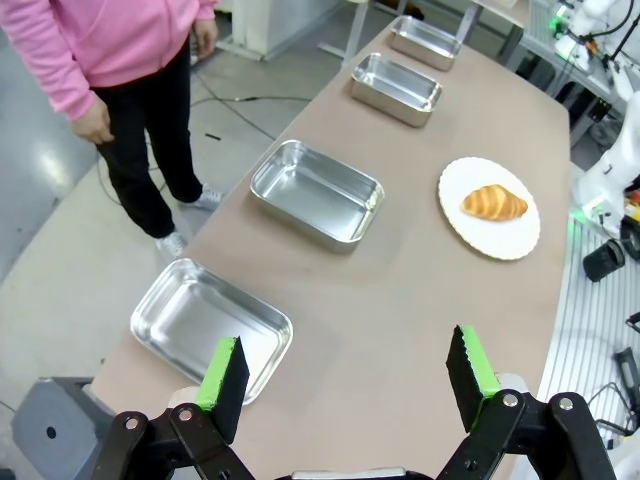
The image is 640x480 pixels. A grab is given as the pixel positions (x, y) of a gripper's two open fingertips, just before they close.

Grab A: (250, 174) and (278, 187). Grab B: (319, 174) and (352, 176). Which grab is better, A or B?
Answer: A

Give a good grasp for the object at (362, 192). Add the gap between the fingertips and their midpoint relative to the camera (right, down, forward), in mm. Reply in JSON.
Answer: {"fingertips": [[279, 236], [301, 211]], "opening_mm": 54, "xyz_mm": [-43, -32, 535]}

